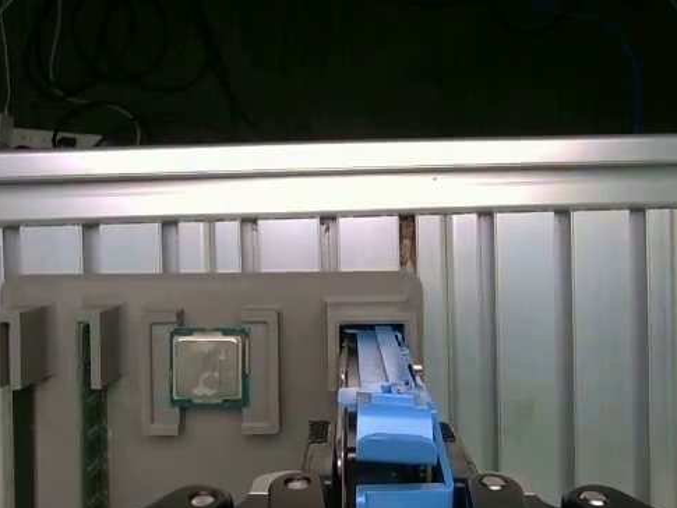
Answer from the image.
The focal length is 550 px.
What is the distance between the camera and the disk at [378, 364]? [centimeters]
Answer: 19.0 centimeters
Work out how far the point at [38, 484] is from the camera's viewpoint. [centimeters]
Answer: 27.5 centimeters
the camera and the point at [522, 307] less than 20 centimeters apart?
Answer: No
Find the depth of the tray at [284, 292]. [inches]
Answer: 10.7 inches
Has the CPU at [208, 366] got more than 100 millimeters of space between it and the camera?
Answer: Yes
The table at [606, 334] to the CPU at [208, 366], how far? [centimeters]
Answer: 20.2 centimeters
